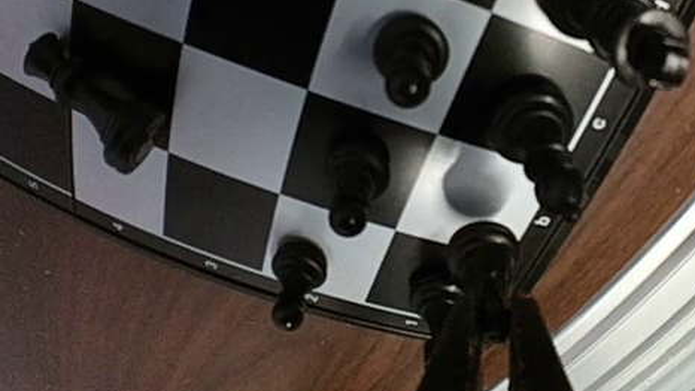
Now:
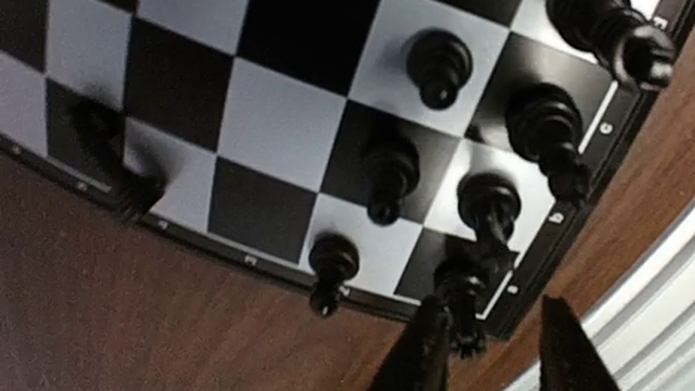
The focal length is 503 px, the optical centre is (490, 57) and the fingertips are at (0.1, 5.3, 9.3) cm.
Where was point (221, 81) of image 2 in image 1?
[170, 71]
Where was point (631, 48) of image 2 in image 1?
[637, 37]
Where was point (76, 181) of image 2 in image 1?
[28, 179]
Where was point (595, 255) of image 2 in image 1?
[584, 257]
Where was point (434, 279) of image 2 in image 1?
[409, 286]
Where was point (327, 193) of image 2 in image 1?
[289, 195]
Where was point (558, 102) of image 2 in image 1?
[546, 95]
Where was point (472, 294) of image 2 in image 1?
[449, 303]
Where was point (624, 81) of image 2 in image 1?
[628, 75]
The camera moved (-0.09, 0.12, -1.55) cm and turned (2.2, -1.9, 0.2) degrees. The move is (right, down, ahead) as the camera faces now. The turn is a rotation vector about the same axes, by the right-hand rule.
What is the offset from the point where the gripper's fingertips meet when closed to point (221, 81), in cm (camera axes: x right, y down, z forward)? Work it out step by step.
Same point in image 1: (170, 71)
Lens distortion: too large to triangulate
Depth by eye ≈ 11.9 cm
Right of the camera ≈ -7.1 cm
Down from the camera ≈ 0.6 cm
From the fingertips = (right, down, depth) - fingertips = (-7.1, 0.6, 11.9) - (0.1, 5.3, 9.3) = (-7.2, -4.7, 2.6) cm
Between the fingers? no
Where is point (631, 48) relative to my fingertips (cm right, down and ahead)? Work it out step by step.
Same point in image 1: (637, 37)
Lens distortion: small
Corrected for the turn = (637, 37) rotated by (-2.2, 1.9, -0.2) degrees = (655, 56)
Shift in x = 655 - 631 = 24 px
Pixels from centre = 655 - 490 = 165 px
Depth = (focal length · move right - pixels from centre · move ahead) / shift = (503 · (-0.09) - 165 · (-1.55)) / 24 = (-45.27 - (-255.75)) / 24 = 210.48 / 24 = 8.8 cm
Right of the camera = (x - centre x) · depth / focal length = (631 - 490) · 8.8 / 503 = 2.5 cm
Down from the camera = (y - centre y) · depth / focal length = (48 - 57) · 8.8 / 503 = -0.2 cm
From the fingertips = (right, down, depth) - fingertips = (2.5, -0.2, 8.8) - (0.1, 5.3, 9.3) = (2.4, -5.5, -0.5) cm
Between the fingers? no
